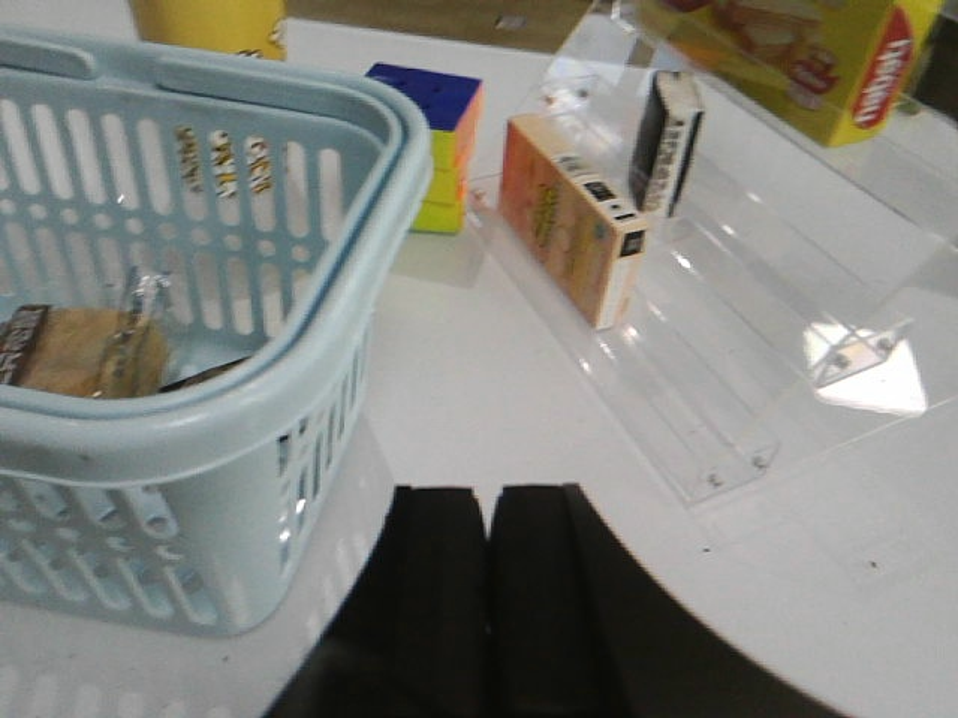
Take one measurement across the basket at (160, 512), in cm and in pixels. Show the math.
Real size ~ 26.3 cm
Edge pixels: (153, 627), (220, 55)
Apparent size = sqrt((220 - 153)**2 + (627 - 55)**2) = 576 px
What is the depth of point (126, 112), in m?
0.364
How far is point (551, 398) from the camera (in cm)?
45.9
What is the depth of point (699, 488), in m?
0.415
